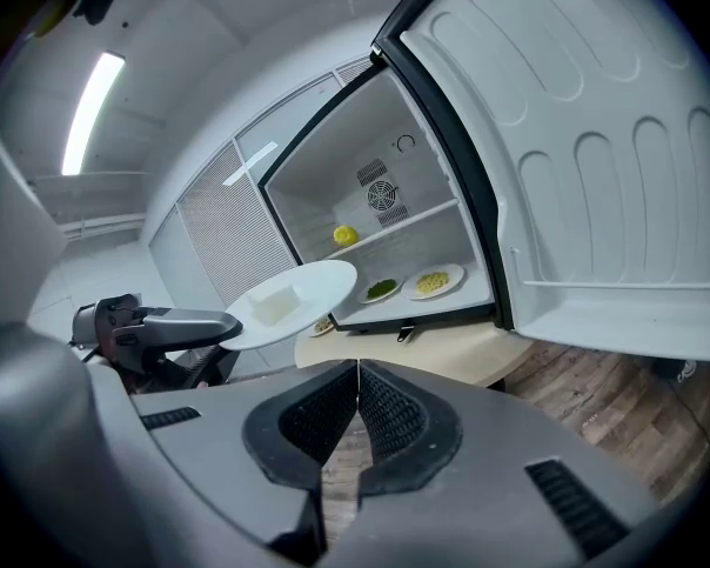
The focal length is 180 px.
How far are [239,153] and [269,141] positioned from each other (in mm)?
341

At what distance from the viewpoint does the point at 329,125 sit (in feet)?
0.830

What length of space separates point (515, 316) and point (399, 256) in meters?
0.385

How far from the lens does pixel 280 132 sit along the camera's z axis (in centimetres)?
113.5

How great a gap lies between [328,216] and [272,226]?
1.139 meters

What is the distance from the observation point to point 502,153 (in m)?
0.117

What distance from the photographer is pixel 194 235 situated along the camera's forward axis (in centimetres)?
156.4

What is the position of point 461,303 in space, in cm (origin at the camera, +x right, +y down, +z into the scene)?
(19.0, 3.7, 28.9)

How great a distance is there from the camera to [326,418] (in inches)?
3.07

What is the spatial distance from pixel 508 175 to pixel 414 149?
1.038 feet

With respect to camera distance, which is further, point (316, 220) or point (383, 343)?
point (316, 220)

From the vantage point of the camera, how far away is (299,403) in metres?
0.064

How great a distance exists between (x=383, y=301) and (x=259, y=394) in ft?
1.302

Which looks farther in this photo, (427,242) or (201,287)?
(201,287)

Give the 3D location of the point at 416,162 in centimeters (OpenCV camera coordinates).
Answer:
(15.1, -29.6, 36.8)

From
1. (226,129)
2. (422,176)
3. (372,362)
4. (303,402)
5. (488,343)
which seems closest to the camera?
(303,402)

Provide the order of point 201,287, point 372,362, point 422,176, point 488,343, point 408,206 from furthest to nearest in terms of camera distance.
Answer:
point 201,287 → point 408,206 → point 422,176 → point 488,343 → point 372,362

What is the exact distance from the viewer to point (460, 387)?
0.232 ft

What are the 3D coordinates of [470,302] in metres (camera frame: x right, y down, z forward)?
(0.202, 0.035, 0.277)

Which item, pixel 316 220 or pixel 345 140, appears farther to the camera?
pixel 316 220

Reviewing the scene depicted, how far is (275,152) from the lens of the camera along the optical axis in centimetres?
120.1

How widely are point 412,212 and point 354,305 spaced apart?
11.90 inches

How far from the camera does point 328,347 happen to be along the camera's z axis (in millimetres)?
491
